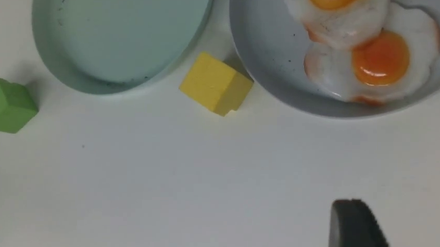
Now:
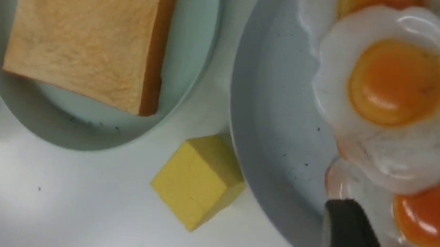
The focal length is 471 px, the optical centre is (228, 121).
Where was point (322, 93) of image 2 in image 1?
[291, 2]
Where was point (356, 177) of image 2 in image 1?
[325, 53]
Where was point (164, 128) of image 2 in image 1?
[182, 69]
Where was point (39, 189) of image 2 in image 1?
[83, 146]
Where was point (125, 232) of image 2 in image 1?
[157, 156]
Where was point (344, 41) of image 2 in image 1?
out of view
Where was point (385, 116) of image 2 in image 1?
[334, 1]
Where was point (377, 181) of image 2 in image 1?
[338, 45]
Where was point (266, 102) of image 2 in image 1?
[255, 26]
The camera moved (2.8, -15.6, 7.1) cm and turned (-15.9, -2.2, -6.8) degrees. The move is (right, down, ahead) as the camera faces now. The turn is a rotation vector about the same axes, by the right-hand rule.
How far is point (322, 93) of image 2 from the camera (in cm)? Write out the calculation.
Match in image 1: (291, 2)
Lens distortion: small
With the camera's turn undone = (291, 2) rotated by (15.9, 2.2, 6.8) degrees = (342, -142)
Parallax in y = -142 - 93 = -235 px
Pixels from centre = -142 - 121 = -263 px
Depth = (focal length × move down - pixels from centre × move ahead) / parallax = (471 × (-15.6) - (-263) × 7.1) / (-235) = (-7347.6 - (-1867.3)) / (-235) = -5480.3 / (-235) = 23.3 cm
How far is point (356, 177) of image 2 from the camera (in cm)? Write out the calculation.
Match in image 1: (325, 53)
Lens distortion: small
With the camera's turn undone = (325, 53) rotated by (15.9, 2.2, 6.8) degrees = (369, -76)
Parallax in y = -76 - 177 = -253 px
Pixels from centre = -76 - 121 = -197 px
Depth = (focal length × move down - pixels from centre × move ahead) / parallax = (471 × (-15.6) - (-197) × 7.1) / (-253) = (-7347.6 - (-1398.7)) / (-253) = -5948.9 / (-253) = 23.5 cm
